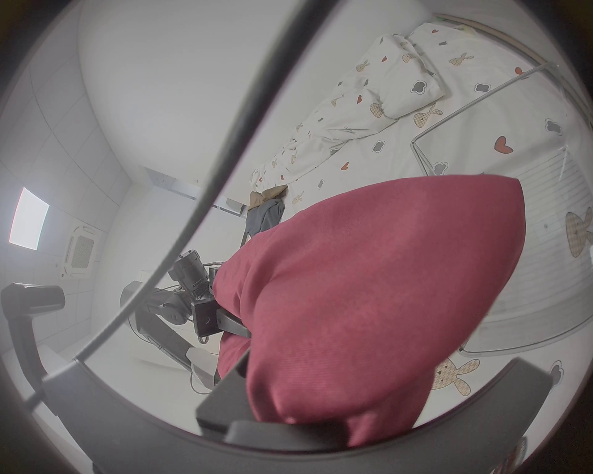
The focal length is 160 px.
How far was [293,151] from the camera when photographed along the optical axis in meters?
0.888

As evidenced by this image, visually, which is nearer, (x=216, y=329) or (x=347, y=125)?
(x=216, y=329)

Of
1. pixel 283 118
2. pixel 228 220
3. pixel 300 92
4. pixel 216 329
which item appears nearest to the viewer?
pixel 216 329

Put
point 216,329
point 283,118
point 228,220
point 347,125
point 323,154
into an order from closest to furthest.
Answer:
point 216,329, point 347,125, point 323,154, point 283,118, point 228,220

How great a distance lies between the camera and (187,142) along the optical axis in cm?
132.8

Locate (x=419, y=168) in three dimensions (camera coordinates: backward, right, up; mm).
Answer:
(-274, 265, 150)

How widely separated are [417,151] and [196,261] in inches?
20.26

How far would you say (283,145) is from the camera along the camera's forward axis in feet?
4.017

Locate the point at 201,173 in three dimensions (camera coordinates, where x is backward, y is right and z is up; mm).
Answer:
(-1840, -1235, 853)

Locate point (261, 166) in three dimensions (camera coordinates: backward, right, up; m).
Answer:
(-1.455, -0.332, 0.688)

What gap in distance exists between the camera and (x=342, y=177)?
524 millimetres

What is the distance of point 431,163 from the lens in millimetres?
250

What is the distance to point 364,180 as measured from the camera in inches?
16.60

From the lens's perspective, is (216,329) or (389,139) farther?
(389,139)

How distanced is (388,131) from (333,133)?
22.6cm

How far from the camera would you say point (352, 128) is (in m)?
0.462

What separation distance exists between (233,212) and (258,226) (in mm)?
3321

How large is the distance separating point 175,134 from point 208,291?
1.845m

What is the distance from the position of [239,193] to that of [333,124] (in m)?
2.017

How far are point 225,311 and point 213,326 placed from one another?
3.5 centimetres

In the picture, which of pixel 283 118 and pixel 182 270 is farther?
pixel 283 118

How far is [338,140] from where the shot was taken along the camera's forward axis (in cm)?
55.1

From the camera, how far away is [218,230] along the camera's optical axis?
135.37 inches
